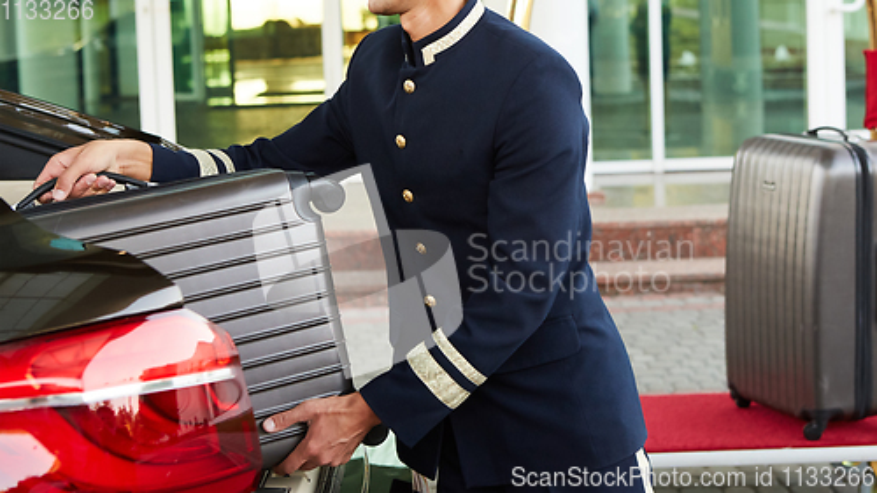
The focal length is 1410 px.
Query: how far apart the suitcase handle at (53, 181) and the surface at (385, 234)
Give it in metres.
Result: Somewhere around 0.53 m.
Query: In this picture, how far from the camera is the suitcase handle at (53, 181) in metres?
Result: About 2.19 m.
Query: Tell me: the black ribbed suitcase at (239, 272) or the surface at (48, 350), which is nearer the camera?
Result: The surface at (48, 350) sits closer.
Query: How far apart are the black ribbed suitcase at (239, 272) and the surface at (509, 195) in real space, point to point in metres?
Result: Just about 0.43 m.
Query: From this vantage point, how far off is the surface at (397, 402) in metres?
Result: It's 2.10 m away.
